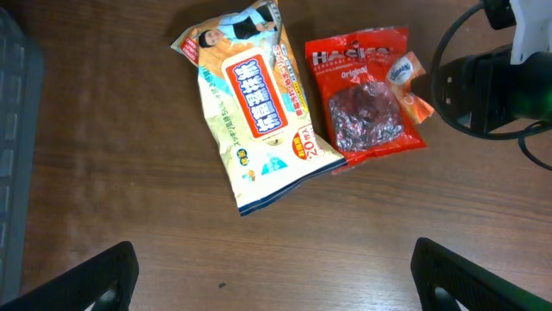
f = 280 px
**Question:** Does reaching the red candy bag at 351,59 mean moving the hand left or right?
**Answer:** right

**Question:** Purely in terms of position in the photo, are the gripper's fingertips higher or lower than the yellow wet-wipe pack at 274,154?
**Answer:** lower

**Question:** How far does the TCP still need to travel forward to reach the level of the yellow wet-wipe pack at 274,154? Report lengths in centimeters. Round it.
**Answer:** about 22 centimeters

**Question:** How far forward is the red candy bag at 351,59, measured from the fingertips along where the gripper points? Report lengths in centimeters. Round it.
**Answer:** about 27 centimeters

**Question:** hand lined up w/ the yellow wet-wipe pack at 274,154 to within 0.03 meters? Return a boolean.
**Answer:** false

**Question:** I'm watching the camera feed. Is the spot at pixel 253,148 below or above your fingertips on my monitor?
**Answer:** above

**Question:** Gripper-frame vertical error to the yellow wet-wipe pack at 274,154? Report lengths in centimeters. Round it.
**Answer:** 7 centimeters down

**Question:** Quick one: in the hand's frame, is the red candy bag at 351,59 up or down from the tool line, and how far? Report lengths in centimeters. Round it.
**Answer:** 3 centimeters up

